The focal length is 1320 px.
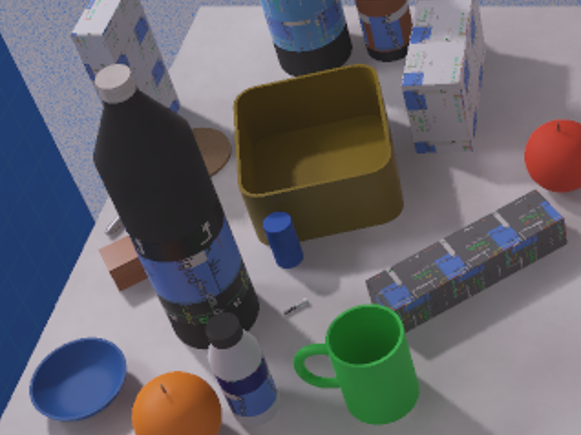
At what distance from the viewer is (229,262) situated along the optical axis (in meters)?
1.219

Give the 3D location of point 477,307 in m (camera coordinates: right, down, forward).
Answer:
(0.176, 0.085, 1.233)

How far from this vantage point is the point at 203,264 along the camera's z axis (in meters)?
1.194

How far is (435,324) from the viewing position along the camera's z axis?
123.1cm

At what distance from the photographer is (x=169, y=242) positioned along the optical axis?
1165 mm

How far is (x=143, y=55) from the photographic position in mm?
1443

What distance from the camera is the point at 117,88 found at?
107.7 centimetres

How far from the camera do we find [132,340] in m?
1.306

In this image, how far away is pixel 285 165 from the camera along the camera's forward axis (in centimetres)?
142.3

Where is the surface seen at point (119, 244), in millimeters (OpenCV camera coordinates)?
(-174, 27, 1355)

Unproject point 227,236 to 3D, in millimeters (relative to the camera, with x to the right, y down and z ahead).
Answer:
(-58, 18, 1211)

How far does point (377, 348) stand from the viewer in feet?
3.918
